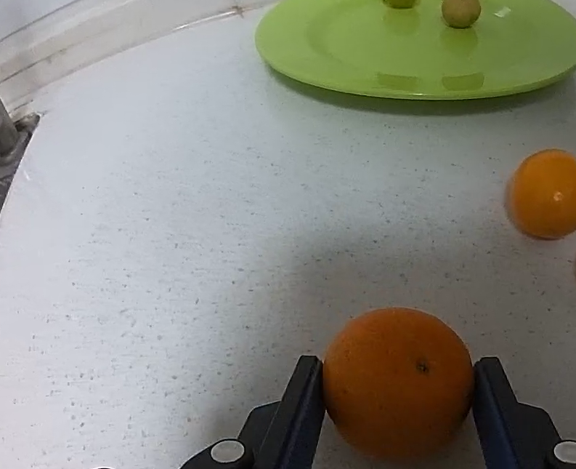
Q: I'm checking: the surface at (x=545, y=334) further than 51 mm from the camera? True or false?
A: true
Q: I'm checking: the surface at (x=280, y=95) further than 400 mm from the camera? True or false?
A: false
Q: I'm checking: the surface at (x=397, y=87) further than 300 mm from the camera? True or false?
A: false
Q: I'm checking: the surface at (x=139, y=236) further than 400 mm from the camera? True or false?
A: false
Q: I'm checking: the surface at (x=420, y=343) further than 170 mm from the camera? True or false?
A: false
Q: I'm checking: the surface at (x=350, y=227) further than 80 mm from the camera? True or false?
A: true
